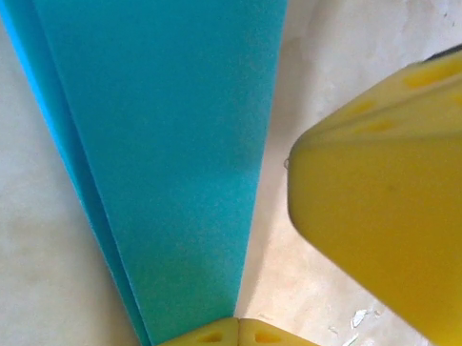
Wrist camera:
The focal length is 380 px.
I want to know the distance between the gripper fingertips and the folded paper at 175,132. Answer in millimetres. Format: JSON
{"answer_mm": 56}
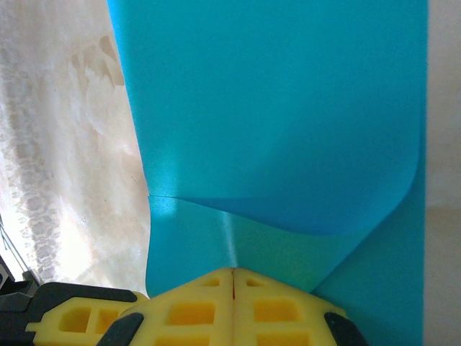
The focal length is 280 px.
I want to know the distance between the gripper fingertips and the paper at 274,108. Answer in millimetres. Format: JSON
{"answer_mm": 58}
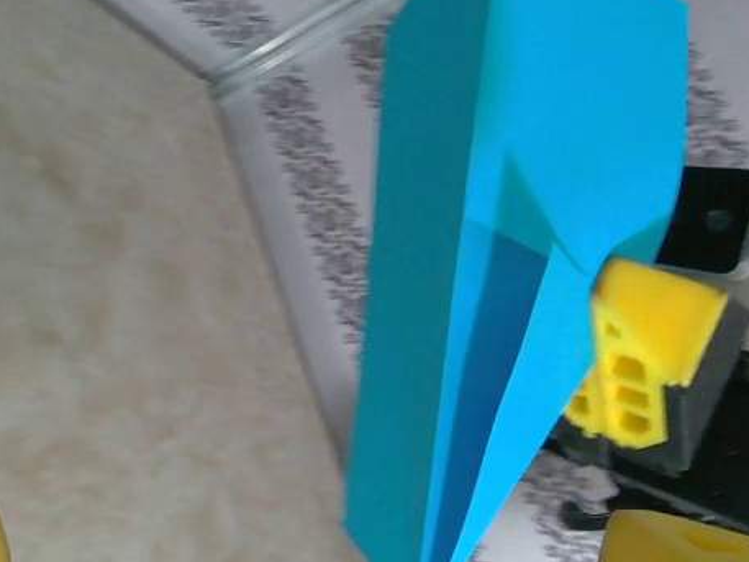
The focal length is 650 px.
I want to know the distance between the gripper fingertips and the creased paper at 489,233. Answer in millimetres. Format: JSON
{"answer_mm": 97}
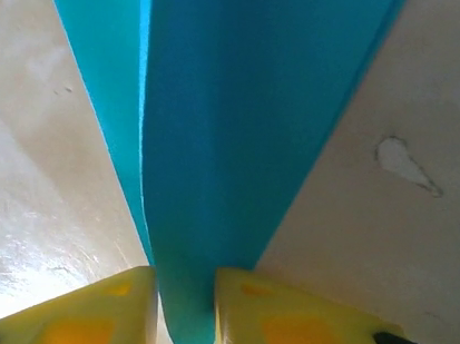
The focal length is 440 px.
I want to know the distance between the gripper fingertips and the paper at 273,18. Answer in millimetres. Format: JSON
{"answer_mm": 58}
